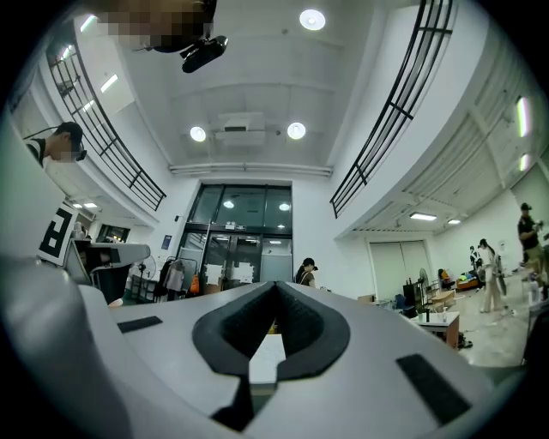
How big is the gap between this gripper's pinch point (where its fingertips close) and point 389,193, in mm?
2555

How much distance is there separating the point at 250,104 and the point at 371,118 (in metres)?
3.747

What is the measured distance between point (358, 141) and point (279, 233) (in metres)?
3.471

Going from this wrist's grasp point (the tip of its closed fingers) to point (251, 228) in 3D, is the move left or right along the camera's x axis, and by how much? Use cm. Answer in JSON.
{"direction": "left", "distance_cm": 78.2}

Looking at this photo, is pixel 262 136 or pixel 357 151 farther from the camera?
pixel 262 136

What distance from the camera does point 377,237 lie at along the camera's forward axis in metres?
3.745

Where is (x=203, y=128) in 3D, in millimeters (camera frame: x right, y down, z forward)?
(-2821, -3473, 4014)

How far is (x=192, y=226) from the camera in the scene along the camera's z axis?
395.9cm

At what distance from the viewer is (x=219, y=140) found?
4.527 meters

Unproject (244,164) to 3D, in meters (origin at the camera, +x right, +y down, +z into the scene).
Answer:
(-1.173, -1.930, 4.367)

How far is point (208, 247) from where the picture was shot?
372.7 centimetres

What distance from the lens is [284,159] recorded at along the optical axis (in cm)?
523.1

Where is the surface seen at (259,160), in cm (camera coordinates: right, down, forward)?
(-72.1, -239.0, 511.5)

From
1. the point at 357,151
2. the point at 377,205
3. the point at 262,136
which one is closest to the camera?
the point at 377,205

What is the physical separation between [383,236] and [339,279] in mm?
2372

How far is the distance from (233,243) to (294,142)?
14.396ft

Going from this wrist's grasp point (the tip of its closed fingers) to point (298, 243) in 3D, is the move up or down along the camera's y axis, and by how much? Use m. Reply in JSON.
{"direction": "down", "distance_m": 0.668}

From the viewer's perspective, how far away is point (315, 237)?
12.225 feet

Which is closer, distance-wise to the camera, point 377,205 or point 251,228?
point 377,205

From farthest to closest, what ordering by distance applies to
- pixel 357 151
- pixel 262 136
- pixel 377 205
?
pixel 262 136 > pixel 357 151 > pixel 377 205

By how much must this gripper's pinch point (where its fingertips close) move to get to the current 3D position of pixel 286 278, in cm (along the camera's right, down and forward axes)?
(26.9, 164.8, 333.4)

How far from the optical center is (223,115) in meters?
3.259

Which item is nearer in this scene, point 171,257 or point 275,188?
point 171,257

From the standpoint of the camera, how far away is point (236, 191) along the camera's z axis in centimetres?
486.8

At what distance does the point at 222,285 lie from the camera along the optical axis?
3215 mm

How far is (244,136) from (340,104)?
10.746 feet

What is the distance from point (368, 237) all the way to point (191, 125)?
761.3 cm
